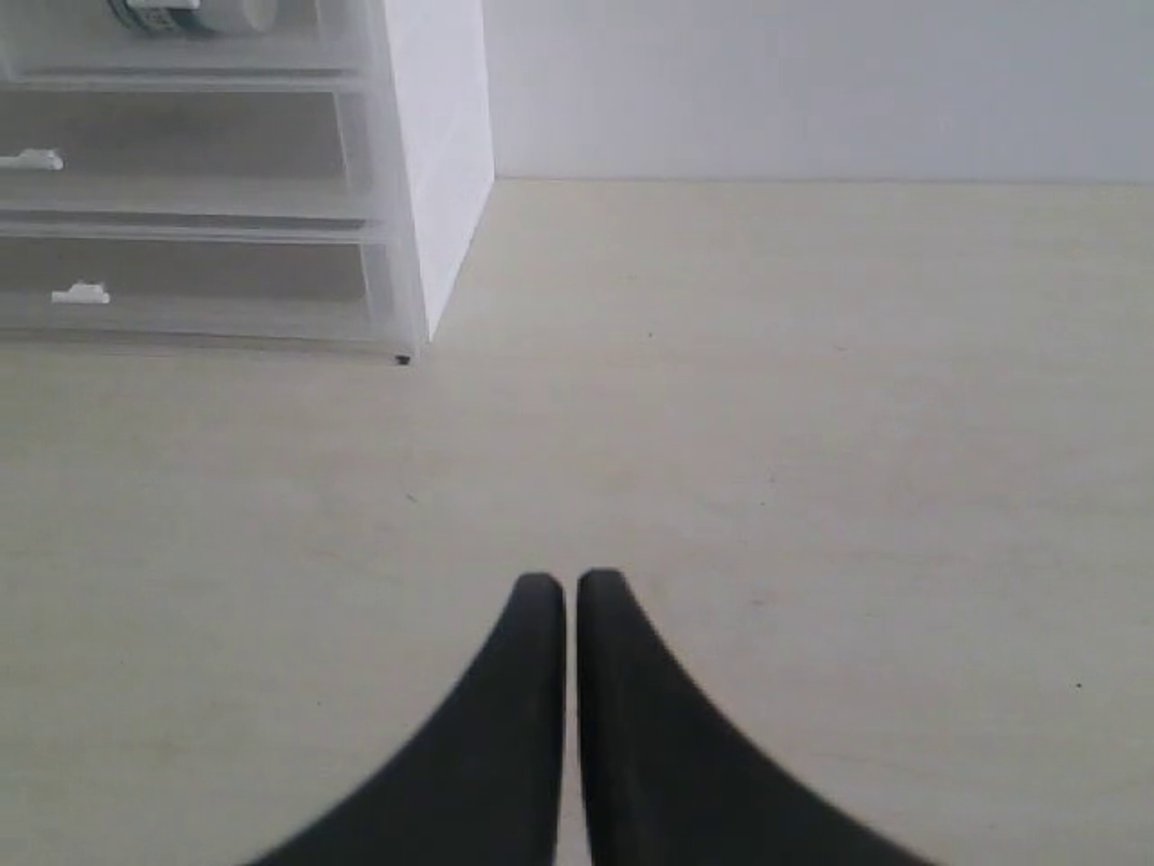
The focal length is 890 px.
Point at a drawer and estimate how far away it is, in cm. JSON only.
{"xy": [219, 154], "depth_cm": 42.4}
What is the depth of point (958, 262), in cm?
55.6
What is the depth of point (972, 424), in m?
0.425
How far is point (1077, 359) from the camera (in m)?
0.469
